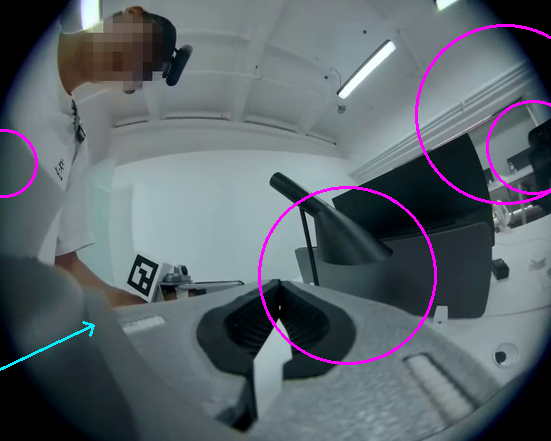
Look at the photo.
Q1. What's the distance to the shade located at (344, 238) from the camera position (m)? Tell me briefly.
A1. 0.21 m, roughly.

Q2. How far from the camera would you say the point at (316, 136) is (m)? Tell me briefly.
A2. 2.96 m, roughly.

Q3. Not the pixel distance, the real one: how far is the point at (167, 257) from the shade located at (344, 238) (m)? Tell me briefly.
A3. Estimated: 1.71 m.

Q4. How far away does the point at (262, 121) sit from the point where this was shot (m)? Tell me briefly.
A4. Its depth is about 2.37 m.

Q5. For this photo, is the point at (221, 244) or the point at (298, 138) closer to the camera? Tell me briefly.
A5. The point at (221, 244) is in front.

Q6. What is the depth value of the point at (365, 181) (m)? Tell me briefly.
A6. I'd estimate 2.91 m.

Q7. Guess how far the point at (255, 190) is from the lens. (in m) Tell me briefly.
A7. 1.78 m, roughly.

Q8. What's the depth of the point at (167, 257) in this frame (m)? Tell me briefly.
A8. It's about 1.18 m away.

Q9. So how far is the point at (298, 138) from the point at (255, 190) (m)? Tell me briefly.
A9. About 1.93 m, straight-line.

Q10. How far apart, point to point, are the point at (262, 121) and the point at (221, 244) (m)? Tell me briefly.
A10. 2.53 m

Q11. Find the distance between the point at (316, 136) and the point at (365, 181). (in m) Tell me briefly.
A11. 1.71 m

